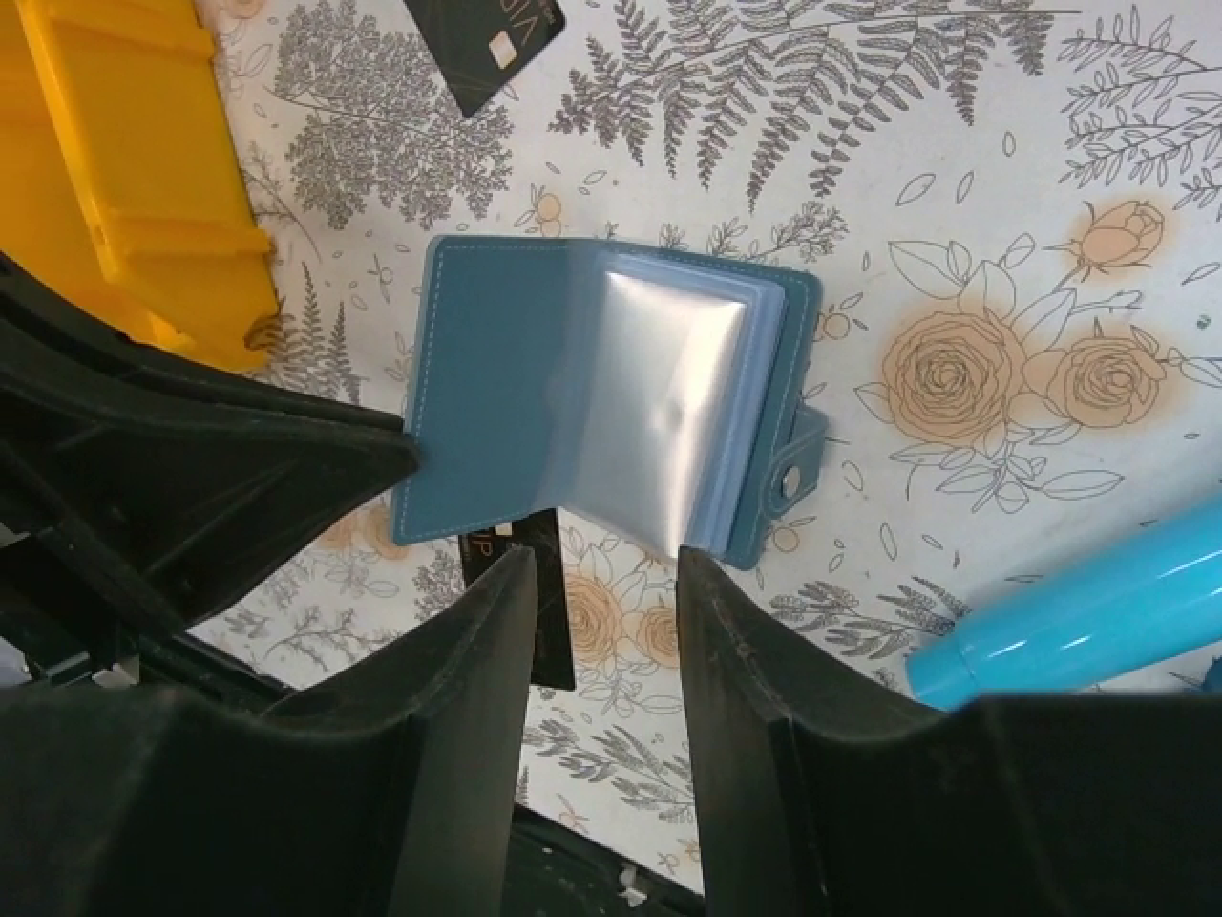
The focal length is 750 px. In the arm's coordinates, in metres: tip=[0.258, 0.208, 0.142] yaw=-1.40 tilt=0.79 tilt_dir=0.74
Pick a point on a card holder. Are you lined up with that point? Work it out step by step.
Card holder: pixel (558, 396)
Going straight down, the gripper lands at: (770, 460)
Error right in the picture ≈ -0.073 m
Error up in the picture ≈ 0.018 m
Picture right, in the arm's axes = (cos(yaw), sin(yaw)) = (cos(-1.40), sin(-1.40)) = (0.170, -0.985)
Picture up, in the arm's axes = (-sin(yaw), cos(yaw)) = (0.985, 0.170)
Move = error right × picture right + error up × picture up = -0.073 × (0.170, -0.985) + 0.018 × (0.985, 0.170) = (0.005, 0.075) m
Target = tip + move = (0.258, 0.208) + (0.005, 0.075) = (0.263, 0.283) m
Length of the move = √(0.005² + 0.075²) = 0.075 m
Lined up (within 0.02 m)? 0.075 ≥ 0.02, so no
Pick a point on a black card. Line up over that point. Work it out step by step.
Black card: pixel (482, 39)
Going straight down, the gripper lands at: (770, 460)
Error right in the picture ≈ -0.120 m
Error up in the picture ≈ 0.146 m
Picture right, in the arm's axes = (cos(yaw), sin(yaw)) = (cos(-1.40), sin(-1.40)) = (0.170, -0.985)
Picture up, in the arm's axes = (-sin(yaw), cos(yaw)) = (0.985, 0.170)
Move = error right × picture right + error up × picture up = -0.120 × (0.170, -0.985) + 0.146 × (0.985, 0.170) = (0.123, 0.143) m
Target = tip + move = (0.258, 0.208) + (0.123, 0.143) = (0.381, 0.351) m
Length of the move = √(0.123² + 0.143²) = 0.189 m
Lined up before the move (within 0.02 m)? 0.189 ≥ 0.02, so no
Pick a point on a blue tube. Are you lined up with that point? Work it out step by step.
Blue tube: pixel (1135, 606)
Going straight down, the gripper lands at: (770, 460)
Error right in the picture ≈ 0.103 m
Error up in the picture ≈ -0.026 m
Picture right, in the arm's axes = (cos(yaw), sin(yaw)) = (cos(-1.40), sin(-1.40)) = (0.170, -0.985)
Picture up, in the arm's axes = (-sin(yaw), cos(yaw)) = (0.985, 0.170)
Move = error right × picture right + error up × picture up = 0.103 × (0.170, -0.985) + (-0.026) × (0.985, 0.170) = (-0.008, -0.106) m
Target = tip + move = (0.258, 0.208) + (-0.008, -0.106) = (0.250, 0.102) m
Length of the move = √((-0.008)² + (-0.106)²) = 0.106 m
Lined up (within 0.02 m)? 0.106 ≥ 0.02, so no
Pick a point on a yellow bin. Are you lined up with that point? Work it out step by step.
Yellow bin: pixel (125, 214)
Going straight down, the gripper lands at: (770, 460)
Error right in the picture ≈ -0.238 m
Error up in the picture ≈ 0.083 m
Picture right, in the arm's axes = (cos(yaw), sin(yaw)) = (cos(-1.40), sin(-1.40)) = (0.170, -0.985)
Picture up, in the arm's axes = (-sin(yaw), cos(yaw)) = (0.985, 0.170)
Move = error right × picture right + error up × picture up = -0.238 × (0.170, -0.985) + 0.083 × (0.985, 0.170) = (0.041, 0.249) m
Target = tip + move = (0.258, 0.208) + (0.041, 0.249) = (0.299, 0.457) m
Length of the move = √(0.041² + 0.249²) = 0.252 m
Lined up (within 0.02 m)? 0.252 ≥ 0.02, so no
